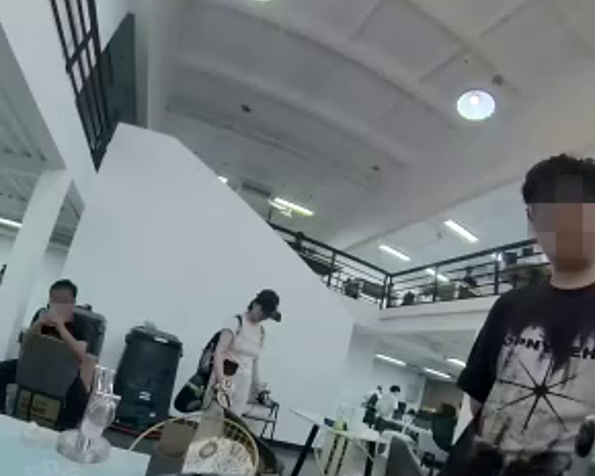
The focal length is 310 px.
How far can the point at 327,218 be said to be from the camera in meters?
7.421

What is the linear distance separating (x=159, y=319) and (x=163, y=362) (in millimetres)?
725

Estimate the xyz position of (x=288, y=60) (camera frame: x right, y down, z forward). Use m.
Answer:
(-0.018, -2.797, 4.932)

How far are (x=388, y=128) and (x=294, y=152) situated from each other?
1880 mm

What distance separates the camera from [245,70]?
5175 millimetres

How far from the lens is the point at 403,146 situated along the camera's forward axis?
6.073 meters

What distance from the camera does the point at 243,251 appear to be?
3799 mm

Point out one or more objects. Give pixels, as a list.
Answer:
- glass vase (93, 417)

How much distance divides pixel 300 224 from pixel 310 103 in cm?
258.1

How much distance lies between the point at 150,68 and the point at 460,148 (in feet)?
16.459

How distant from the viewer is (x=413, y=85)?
5007 millimetres

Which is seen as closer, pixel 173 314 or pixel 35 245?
pixel 35 245

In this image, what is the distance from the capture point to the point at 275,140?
6.485 m

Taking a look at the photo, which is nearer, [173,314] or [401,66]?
[173,314]

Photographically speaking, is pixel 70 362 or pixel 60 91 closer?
pixel 70 362

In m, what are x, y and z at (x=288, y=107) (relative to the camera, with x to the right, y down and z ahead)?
(-0.088, -2.351, 5.782)

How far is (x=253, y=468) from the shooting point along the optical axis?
921mm

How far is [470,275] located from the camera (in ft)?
17.286
